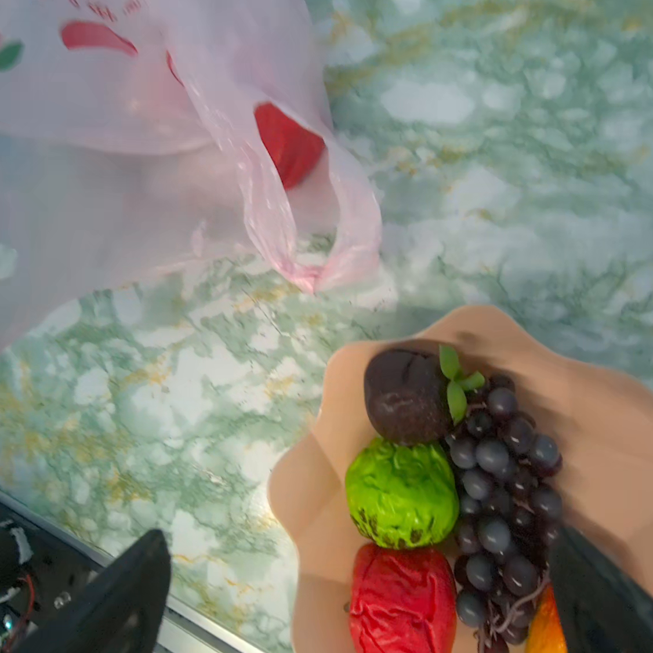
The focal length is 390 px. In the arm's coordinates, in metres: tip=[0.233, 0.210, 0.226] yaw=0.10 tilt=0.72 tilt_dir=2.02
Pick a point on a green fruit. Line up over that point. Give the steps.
Green fruit: pixel (401, 495)
Going straight down, the gripper lands at: (426, 464)
Error right in the image ≈ -0.012 m
Error up in the image ≈ -0.014 m
Image right, in the arm's axes = (cos(yaw), sin(yaw)) = (cos(0.10), sin(0.10)) = (0.995, 0.100)
Image up, in the arm's axes = (-sin(yaw), cos(yaw)) = (-0.100, 0.995)
Move = error right · image right + error up · image up = -0.012 · (0.995, 0.100) + (-0.014) · (-0.100, 0.995) = (-0.011, -0.015) m
Target = tip + move = (0.233, 0.210) + (-0.011, -0.015) = (0.222, 0.195) m
Distance to move = √((-0.011)² + (-0.015)²) = 0.019 m
Lined up to begin with (within 0.02 m)? 0.019 < 0.02, so yes
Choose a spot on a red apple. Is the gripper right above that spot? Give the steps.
Red apple: pixel (402, 610)
Going straight down, the gripper lands at: (426, 464)
Error right in the image ≈ -0.014 m
Error up in the image ≈ -0.070 m
Image right, in the arm's axes = (cos(yaw), sin(yaw)) = (cos(0.10), sin(0.10)) = (0.995, 0.100)
Image up, in the arm's axes = (-sin(yaw), cos(yaw)) = (-0.100, 0.995)
Move = error right · image right + error up · image up = -0.014 · (0.995, 0.100) + (-0.070) · (-0.100, 0.995) = (-0.007, -0.071) m
Target = tip + move = (0.233, 0.210) + (-0.007, -0.071) = (0.226, 0.139) m
Distance to move = √((-0.007)² + (-0.071)²) = 0.071 m
Lined up (within 0.02 m)? 0.071 ≥ 0.02, so no
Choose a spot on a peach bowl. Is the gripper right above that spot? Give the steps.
Peach bowl: pixel (614, 411)
Going straight down, the gripper lands at: (426, 464)
Error right in the image ≈ 0.105 m
Error up in the image ≈ 0.030 m
Image right, in the arm's axes = (cos(yaw), sin(yaw)) = (cos(0.10), sin(0.10)) = (0.995, 0.100)
Image up, in the arm's axes = (-sin(yaw), cos(yaw)) = (-0.100, 0.995)
Move = error right · image right + error up · image up = 0.105 · (0.995, 0.100) + 0.030 · (-0.100, 0.995) = (0.101, 0.040) m
Target = tip + move = (0.233, 0.210) + (0.101, 0.040) = (0.334, 0.250) m
Distance to move = √(0.101² + 0.040²) = 0.109 m
Lined up (within 0.02 m)? 0.109 ≥ 0.02, so no
